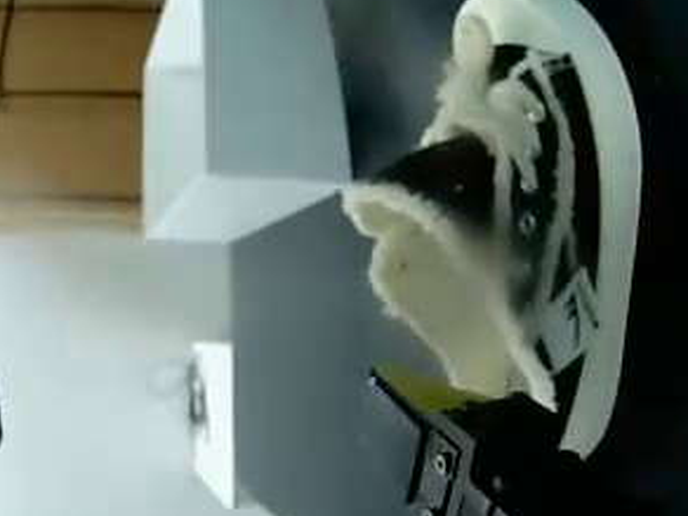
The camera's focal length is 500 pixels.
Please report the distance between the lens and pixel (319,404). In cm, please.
It's roughly 51.7cm from the lens.

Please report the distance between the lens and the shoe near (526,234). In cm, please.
It's roughly 19.1cm from the lens.

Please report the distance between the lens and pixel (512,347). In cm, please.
It's roughly 18.8cm from the lens.

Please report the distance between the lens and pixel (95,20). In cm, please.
It's roughly 135.9cm from the lens.

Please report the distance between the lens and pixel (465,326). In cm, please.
It's roughly 25.5cm from the lens.

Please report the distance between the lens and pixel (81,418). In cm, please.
It's roughly 135.7cm from the lens.

